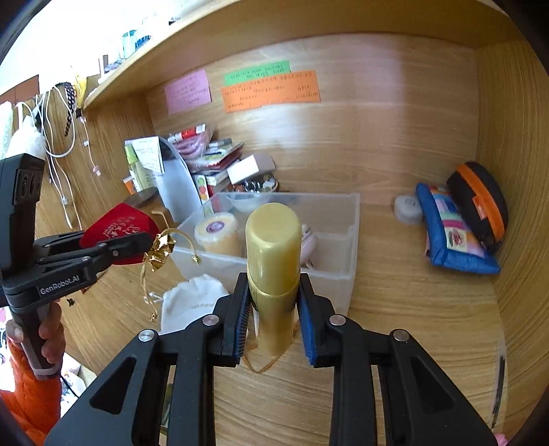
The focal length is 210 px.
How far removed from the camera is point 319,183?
426mm

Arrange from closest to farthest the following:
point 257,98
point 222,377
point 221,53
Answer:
point 222,377 → point 221,53 → point 257,98

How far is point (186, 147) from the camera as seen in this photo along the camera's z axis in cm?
39.1

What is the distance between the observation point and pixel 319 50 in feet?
0.870

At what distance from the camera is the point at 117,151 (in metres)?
0.409

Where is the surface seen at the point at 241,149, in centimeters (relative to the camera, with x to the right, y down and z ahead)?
(-6.8, -17.7, 44.8)

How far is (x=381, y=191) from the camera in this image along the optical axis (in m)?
0.379

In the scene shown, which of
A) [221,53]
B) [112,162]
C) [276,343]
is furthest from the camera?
[112,162]

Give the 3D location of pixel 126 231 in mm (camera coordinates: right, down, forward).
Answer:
(-133, 3, 162)

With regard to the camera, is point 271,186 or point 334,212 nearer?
point 334,212

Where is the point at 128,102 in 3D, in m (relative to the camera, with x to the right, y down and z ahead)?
(-0.382, -0.337, 0.393)

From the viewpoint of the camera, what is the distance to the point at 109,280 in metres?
0.332

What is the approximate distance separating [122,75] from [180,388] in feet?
1.295

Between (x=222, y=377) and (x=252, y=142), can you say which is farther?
(x=252, y=142)

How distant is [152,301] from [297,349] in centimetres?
23.1

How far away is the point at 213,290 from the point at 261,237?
0.175m

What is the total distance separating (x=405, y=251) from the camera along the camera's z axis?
28.2 centimetres

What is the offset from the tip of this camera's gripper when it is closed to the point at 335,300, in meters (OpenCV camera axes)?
(0.066, 0.039, 0.076)

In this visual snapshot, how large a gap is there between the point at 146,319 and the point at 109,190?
35.5 cm

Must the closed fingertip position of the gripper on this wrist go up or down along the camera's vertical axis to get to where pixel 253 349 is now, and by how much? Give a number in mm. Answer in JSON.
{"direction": "down", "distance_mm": 97}

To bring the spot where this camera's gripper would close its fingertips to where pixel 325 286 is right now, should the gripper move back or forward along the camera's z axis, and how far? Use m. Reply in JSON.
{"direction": "forward", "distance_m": 0.066}

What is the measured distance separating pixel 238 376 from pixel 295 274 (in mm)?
168

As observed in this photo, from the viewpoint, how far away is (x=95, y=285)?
32.2 cm

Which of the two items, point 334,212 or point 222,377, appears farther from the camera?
point 334,212

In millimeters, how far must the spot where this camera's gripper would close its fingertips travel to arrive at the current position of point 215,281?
133

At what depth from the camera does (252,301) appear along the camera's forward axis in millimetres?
105

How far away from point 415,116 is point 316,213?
258mm
